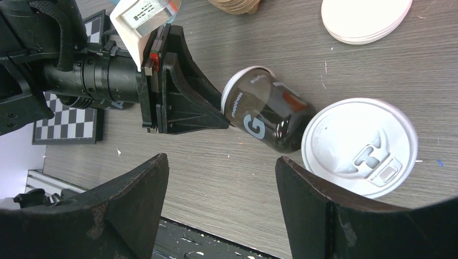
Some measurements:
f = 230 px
In which lateral direction, left or right, does the cup seen at (264, 109) sit relative to the gripper?
A) right B) left
Answer: A)
How far are the tips of the gripper jaws from the white lid seen at (357, 19)?
A) 1.128 meters B) 0.249 meters C) 0.530 meters
Answer: B)
Report the distance the cup seen at (264, 109) lies ahead of the fingertips along the gripper's heading.
A) 0.161 meters B) 0.035 meters C) 0.058 meters D) 0.096 meters
Answer: D)
